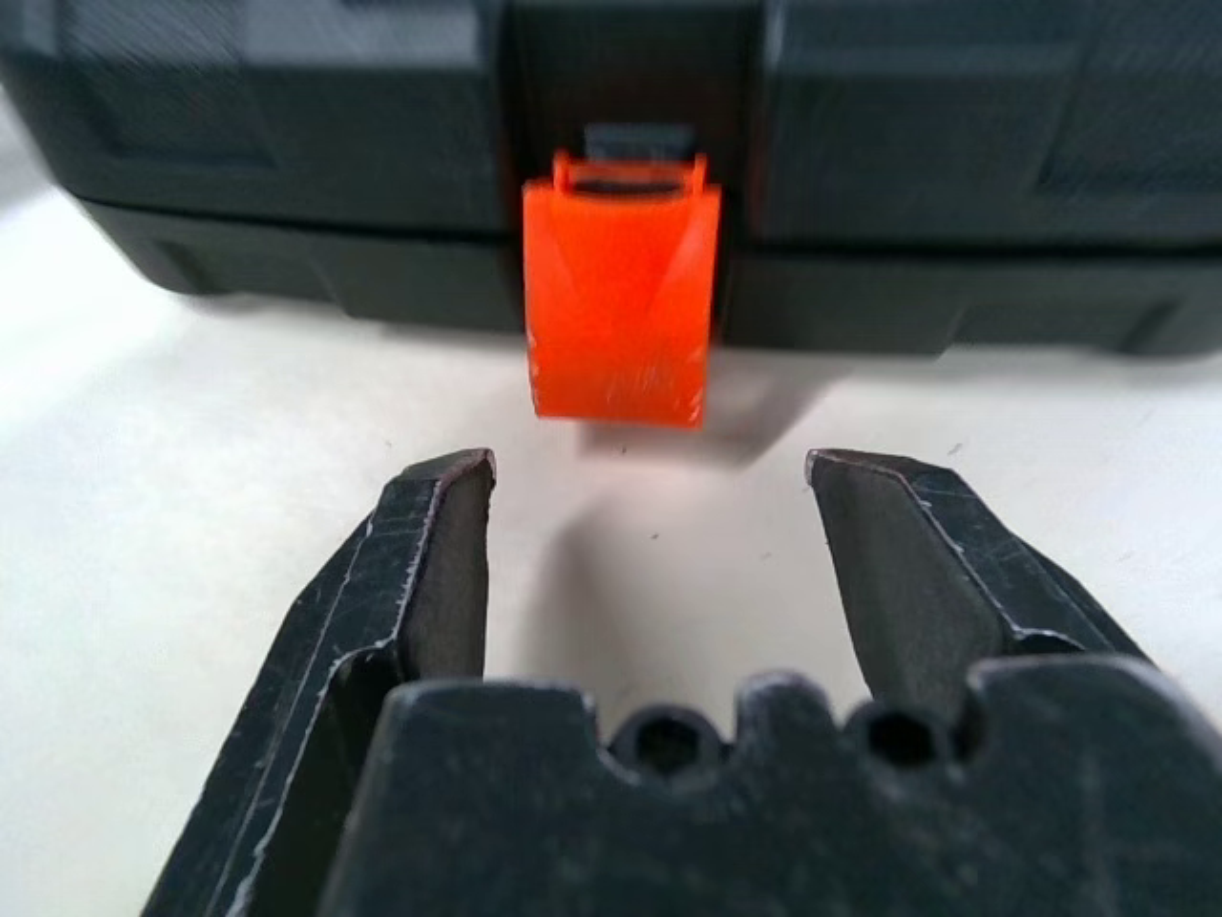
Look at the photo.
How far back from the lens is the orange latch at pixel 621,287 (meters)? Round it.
0.10 m
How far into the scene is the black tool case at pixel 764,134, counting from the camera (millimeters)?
94 mm
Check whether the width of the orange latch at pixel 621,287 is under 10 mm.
No
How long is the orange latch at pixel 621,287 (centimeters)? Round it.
4 cm
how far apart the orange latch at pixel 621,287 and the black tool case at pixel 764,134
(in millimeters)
26 mm
